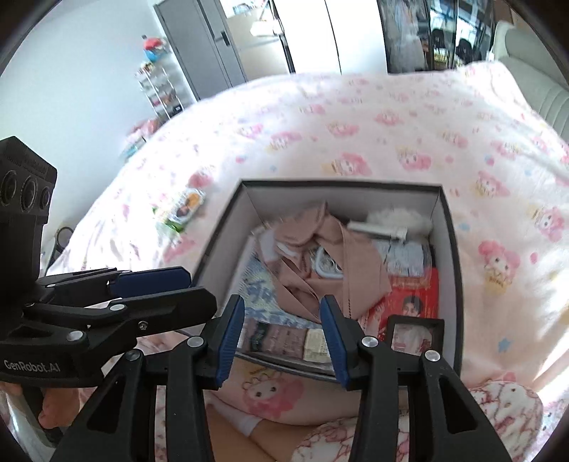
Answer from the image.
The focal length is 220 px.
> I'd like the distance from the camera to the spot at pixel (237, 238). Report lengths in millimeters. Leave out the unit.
332
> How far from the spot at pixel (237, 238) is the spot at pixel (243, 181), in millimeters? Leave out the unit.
89
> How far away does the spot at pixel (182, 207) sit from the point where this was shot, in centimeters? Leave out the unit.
45.4
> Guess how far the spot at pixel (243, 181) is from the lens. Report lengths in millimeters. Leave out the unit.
326
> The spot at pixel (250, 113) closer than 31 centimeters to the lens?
No.
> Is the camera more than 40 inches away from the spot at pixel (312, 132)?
No.
